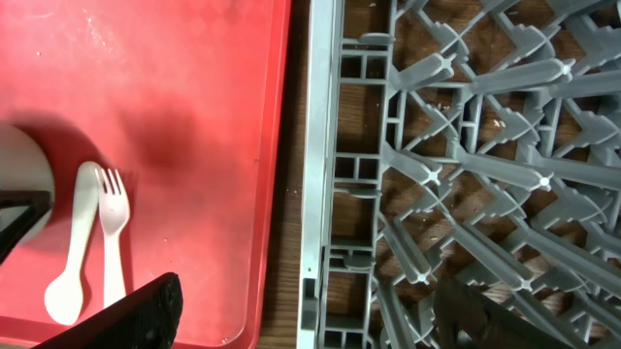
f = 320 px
Suppose two grippers wait at opposite side edges of the image. Which one, left or right, has the shorter reach to the white plastic spoon at (63, 292)?

left

In a selfie-style mirrored version of this photo, is the white plastic spoon at (63, 292) on the left side?

no

